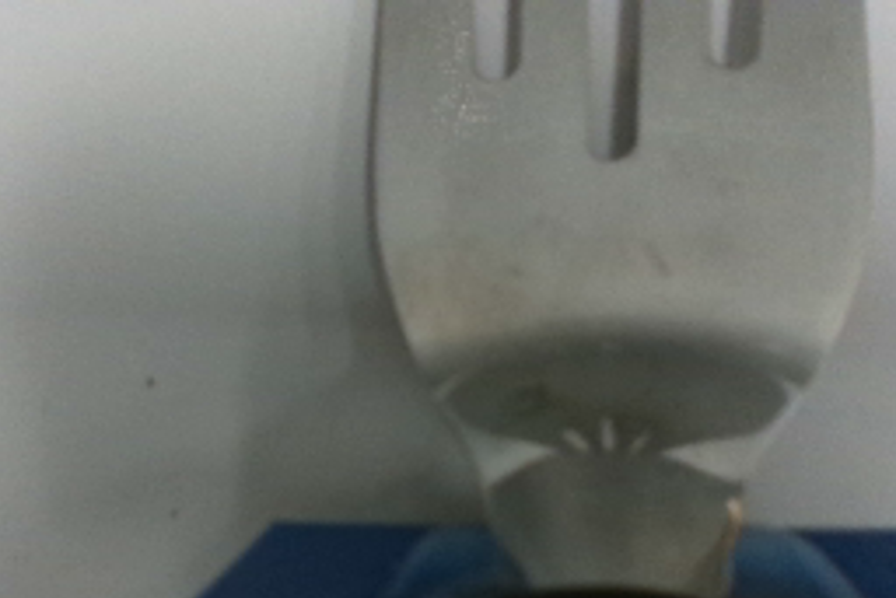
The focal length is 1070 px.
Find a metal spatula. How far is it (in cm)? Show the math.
Pixel: (621, 183)
Edge pixels: (397, 299), (848, 299)
Size in pixels = 848 − 397 = 451 px
Physical size ≈ 3.7 cm
Depth = focal length × physical size / size in pixels = 1070 × 3.7 / 451 = 8.8 cm
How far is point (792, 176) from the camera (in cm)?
8.9
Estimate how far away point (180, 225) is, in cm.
10.2
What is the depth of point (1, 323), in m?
0.102
